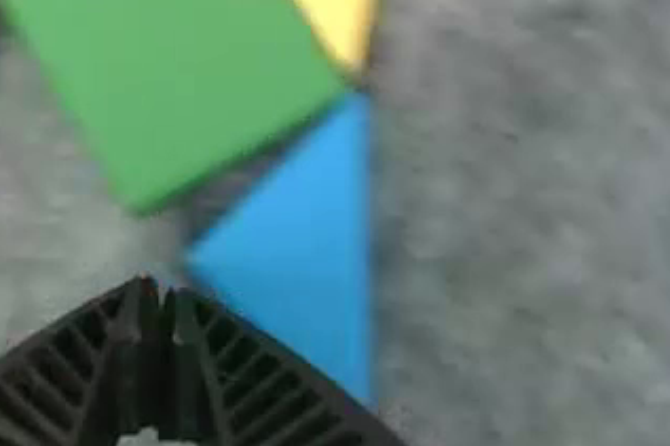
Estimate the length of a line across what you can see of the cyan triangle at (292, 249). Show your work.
Physical span ≈ 2.5 cm
Edges: (188, 252), (368, 248)
Apparent span = √((368 - 188)² + (252 - 248)²) = 180 px
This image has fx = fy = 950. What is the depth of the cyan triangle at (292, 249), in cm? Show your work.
Distance from the camera = focal length · physical span / apparent span = 950 · 2.5 / 180 = 13.2 cm
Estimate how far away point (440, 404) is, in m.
0.137
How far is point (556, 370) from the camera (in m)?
0.139
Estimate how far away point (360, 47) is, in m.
0.141
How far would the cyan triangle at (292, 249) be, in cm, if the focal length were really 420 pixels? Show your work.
Distance from the camera = focal length · physical span / apparent span = 420 · 2.5 / 180 = 5.8 cm
